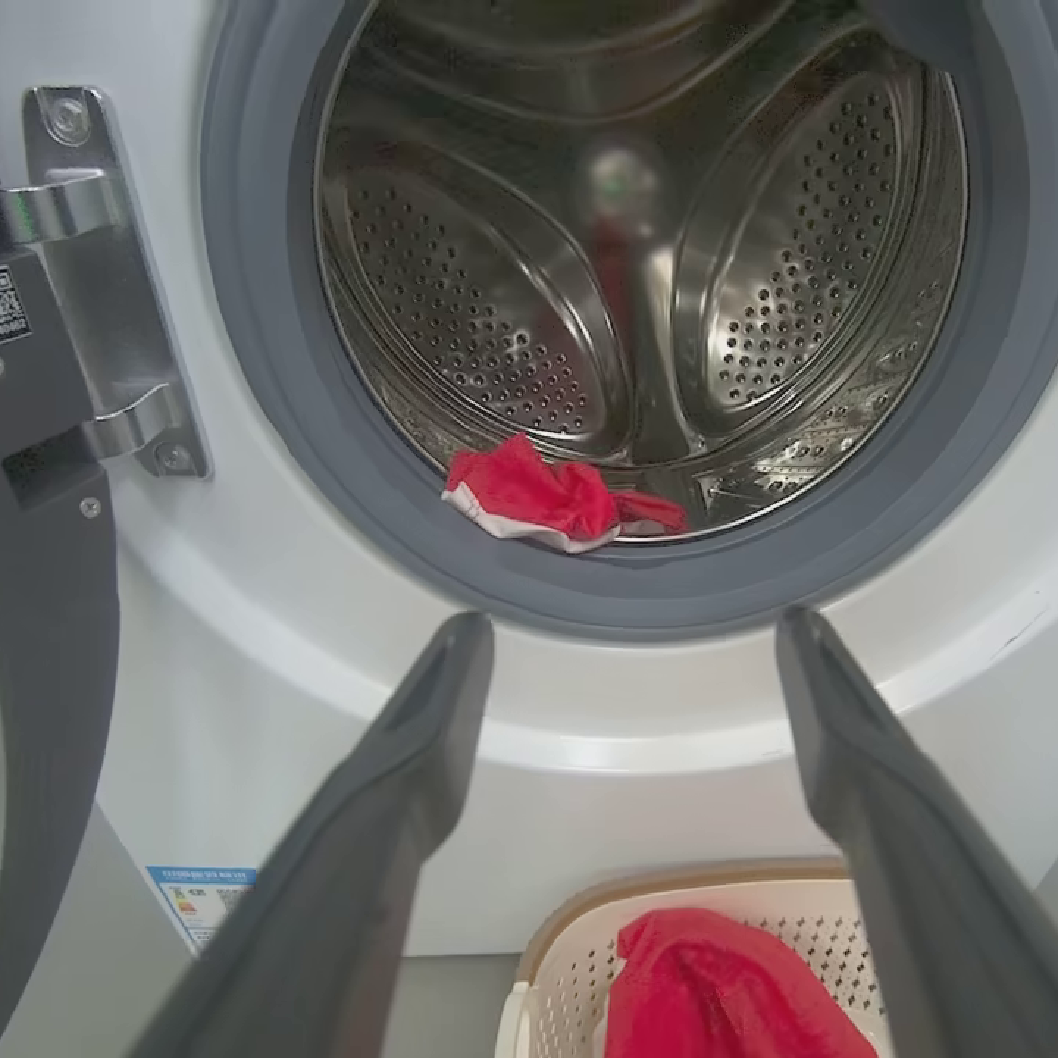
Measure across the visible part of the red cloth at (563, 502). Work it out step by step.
Actual size ≈ 4.9 cm
Edges: (546, 541), (582, 464)
Apparent size = sqrt((582 - 546)^2 + (541 - 464)^2) = 85 px
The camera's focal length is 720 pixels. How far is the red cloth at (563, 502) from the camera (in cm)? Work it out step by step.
Depth = focal length * actual size / apparent size = 720 * 4.9 / 85 = 41.5 cm
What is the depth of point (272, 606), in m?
0.34
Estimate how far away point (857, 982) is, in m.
0.46
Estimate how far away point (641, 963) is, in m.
0.40
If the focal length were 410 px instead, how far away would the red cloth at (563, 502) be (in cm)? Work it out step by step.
Depth = focal length * actual size / apparent size = 410 * 4.9 / 85 = 23.6 cm
